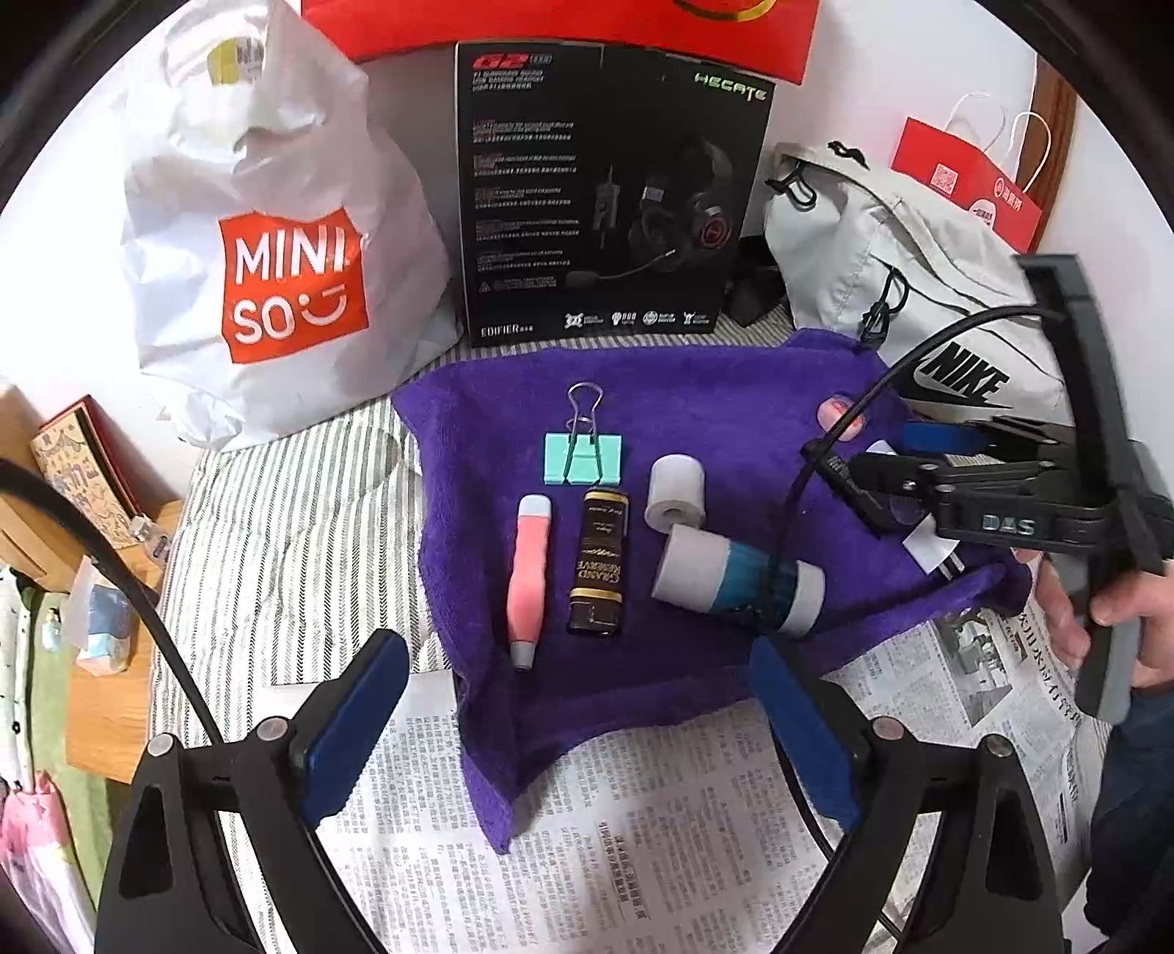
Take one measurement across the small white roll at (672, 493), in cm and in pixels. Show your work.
Real size ≈ 2.8 cm
Endpoints: (648, 494), (703, 492)
Size in the image = √((703 − 648)² + (494 − 492)²) = 55 px
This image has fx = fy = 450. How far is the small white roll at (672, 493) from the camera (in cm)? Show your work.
Depth = focal length × real size ÷ size in the image = 450 × 2.8 ÷ 55 = 22.9 cm
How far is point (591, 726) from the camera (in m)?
0.150
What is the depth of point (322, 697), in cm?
7.5
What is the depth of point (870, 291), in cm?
26.3
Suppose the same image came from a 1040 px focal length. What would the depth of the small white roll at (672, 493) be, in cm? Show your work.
Depth = focal length × real size ÷ size in the image = 1040 × 2.8 ÷ 55 = 52.9 cm
